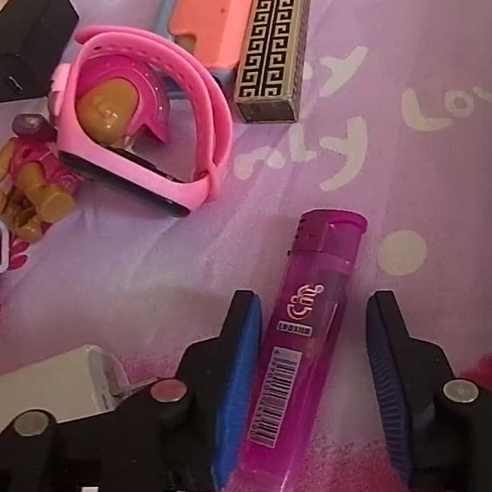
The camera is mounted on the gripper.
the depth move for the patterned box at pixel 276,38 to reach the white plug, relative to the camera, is closer
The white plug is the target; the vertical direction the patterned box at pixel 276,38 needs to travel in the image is down.
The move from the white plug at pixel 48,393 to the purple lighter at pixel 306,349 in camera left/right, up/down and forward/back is 7 centimeters to the right, 1 centimeter up and 1 centimeter forward.
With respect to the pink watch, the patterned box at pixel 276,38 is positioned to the right in the frame.
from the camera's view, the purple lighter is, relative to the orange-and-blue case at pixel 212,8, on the right.
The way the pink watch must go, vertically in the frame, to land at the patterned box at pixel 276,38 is up.
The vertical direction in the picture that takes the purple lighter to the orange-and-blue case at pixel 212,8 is up.
